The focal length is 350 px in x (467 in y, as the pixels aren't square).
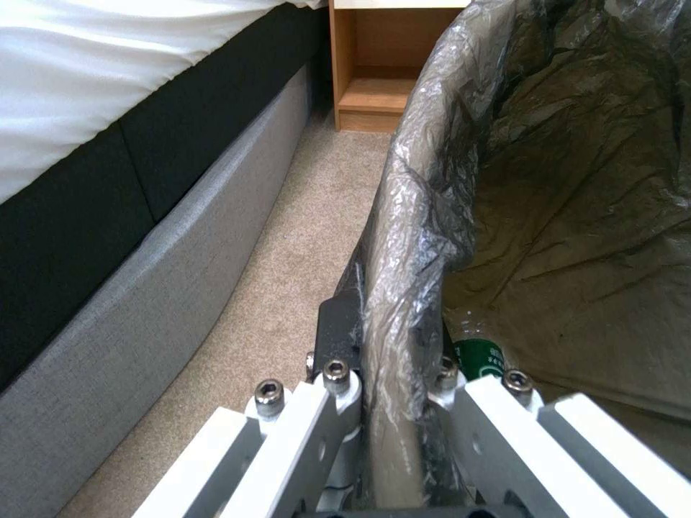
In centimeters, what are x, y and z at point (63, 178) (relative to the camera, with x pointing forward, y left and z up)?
(36.9, 29.8, 6.7)

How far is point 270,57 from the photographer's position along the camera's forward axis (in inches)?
29.15

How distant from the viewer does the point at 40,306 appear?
35.8cm

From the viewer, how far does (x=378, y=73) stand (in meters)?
1.160

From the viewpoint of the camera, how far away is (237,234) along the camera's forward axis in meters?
0.644

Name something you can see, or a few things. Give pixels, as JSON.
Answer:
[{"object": "green-labelled bottle", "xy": [478, 357]}]

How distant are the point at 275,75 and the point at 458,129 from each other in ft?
2.326

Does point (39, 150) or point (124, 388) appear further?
point (124, 388)

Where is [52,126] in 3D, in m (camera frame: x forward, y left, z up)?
(0.344, 0.289, 0.100)

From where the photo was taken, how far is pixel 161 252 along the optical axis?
47.9 cm

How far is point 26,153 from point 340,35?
81.5 cm

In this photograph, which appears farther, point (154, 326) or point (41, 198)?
point (154, 326)

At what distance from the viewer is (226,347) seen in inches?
22.83

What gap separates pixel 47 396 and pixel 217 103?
1.290 ft

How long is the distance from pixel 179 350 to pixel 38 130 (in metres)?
0.285

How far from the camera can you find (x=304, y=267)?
27.03 inches

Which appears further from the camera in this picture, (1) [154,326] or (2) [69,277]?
(1) [154,326]

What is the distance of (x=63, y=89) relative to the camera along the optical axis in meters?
0.341
